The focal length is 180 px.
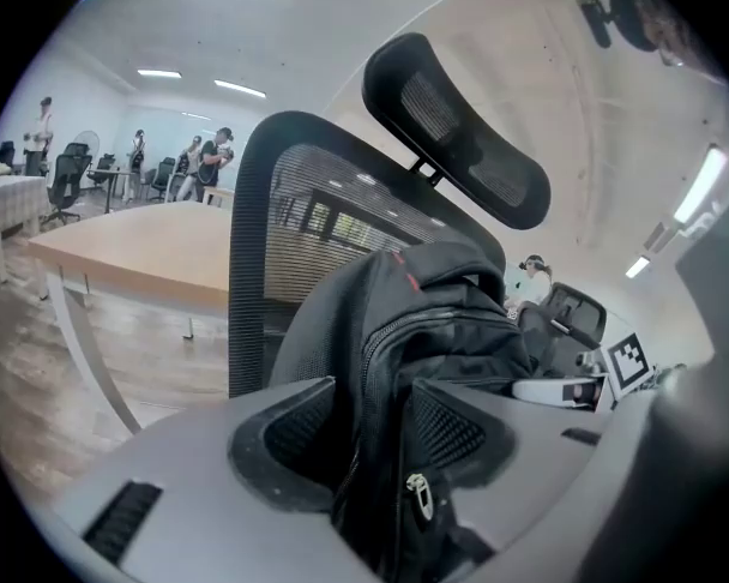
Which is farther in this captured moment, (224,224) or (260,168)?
(224,224)

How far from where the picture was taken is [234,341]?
0.181 metres

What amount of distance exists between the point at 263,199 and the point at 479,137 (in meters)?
0.338

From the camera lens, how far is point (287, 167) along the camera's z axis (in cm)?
18.5

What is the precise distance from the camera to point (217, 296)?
0.200 m

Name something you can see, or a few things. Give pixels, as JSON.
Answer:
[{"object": "bag", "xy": [438, 311]}]

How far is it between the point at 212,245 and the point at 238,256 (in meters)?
0.232

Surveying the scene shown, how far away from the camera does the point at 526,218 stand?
24.2 cm

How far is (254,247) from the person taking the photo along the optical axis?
0.184 m

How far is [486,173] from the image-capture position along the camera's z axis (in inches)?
8.92

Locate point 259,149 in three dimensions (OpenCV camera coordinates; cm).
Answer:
(-12.0, -16.0, 15.8)

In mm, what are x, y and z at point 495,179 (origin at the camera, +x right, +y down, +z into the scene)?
(216, -189, 229)

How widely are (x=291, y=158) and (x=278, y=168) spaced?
2.1 centimetres

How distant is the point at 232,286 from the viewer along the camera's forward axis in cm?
17.4

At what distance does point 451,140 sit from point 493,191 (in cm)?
10.8

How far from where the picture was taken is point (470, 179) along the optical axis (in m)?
0.228
